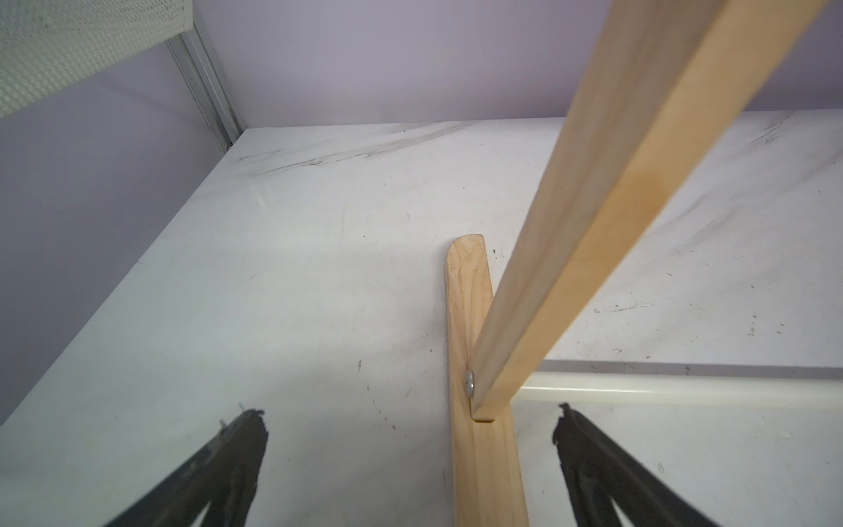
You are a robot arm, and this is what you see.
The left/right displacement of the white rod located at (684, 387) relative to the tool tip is fourteen centimetres right.
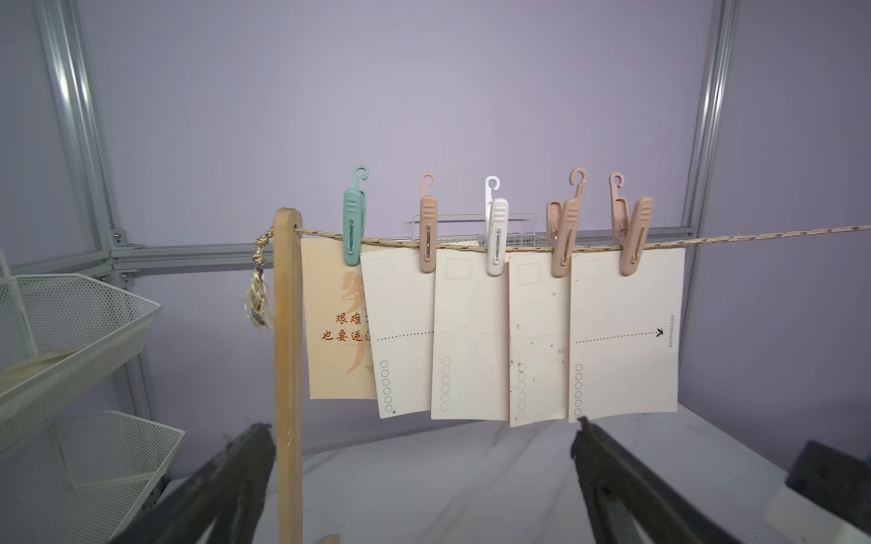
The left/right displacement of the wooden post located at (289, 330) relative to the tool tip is ten centimetres left.
